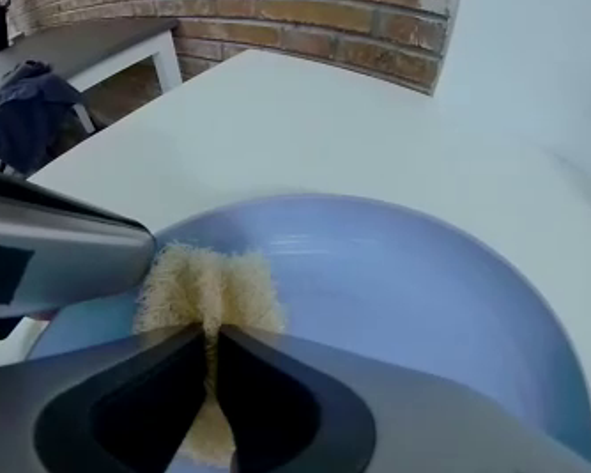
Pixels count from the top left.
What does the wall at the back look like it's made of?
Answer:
Brownish-red brick with mortar
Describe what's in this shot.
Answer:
A gripper is holding a fuzzy beige scrubber-like item over a blue plate on a white tabletop, with a brick wall and another table in the background.
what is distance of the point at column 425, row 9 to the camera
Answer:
13.0 inches.
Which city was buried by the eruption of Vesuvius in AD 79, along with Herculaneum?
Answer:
Pompeii was buried in that eruption.
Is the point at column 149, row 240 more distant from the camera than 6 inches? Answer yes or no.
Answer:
No.
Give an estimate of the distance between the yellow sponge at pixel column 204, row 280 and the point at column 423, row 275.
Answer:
4.3 inches.
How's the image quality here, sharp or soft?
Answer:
It's a bit soft and low-res, though the main things are still easy to make out.
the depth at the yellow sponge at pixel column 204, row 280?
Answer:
4.6 inches.
